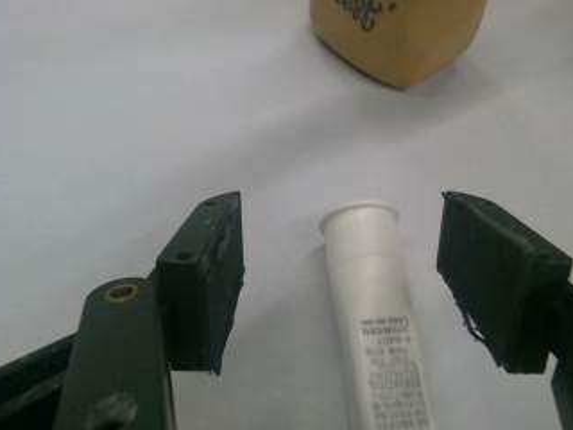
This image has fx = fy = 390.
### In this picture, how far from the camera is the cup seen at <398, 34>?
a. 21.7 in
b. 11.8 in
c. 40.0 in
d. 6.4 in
d

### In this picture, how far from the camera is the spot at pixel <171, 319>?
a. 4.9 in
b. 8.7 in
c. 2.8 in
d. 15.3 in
c

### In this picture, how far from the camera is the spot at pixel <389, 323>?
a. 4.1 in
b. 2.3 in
a

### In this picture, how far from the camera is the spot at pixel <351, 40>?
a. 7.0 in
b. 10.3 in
a

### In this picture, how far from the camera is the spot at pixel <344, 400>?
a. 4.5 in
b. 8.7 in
a

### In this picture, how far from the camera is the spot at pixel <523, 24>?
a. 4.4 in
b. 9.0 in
b

